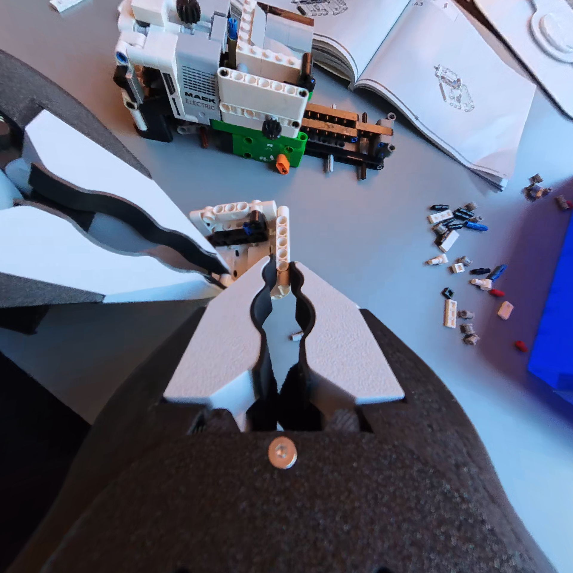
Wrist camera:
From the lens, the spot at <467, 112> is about 263 millimeters away.
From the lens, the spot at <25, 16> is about 193 millimeters away.
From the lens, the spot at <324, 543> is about 39 millimeters away.
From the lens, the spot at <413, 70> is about 247 millimeters away.
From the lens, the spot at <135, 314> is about 164 millimeters away.
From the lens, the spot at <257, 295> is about 102 millimeters away.
